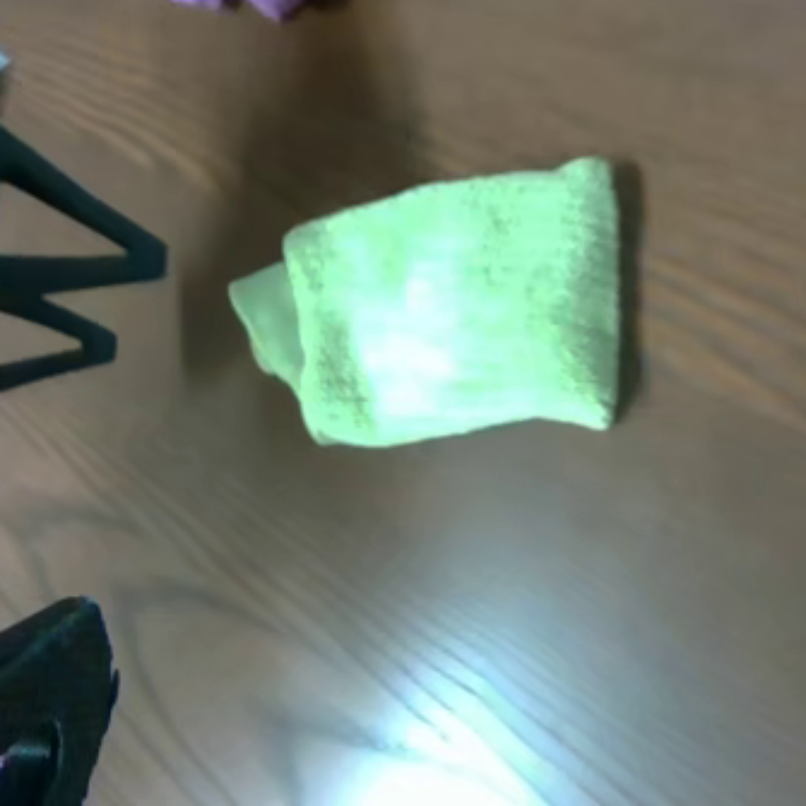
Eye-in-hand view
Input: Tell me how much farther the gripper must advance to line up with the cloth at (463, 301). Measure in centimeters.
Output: 23.7
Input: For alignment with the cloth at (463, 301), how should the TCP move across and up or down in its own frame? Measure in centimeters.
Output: left: 0.7, then down: 3.9
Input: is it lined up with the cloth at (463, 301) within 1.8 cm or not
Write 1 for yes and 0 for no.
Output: 0
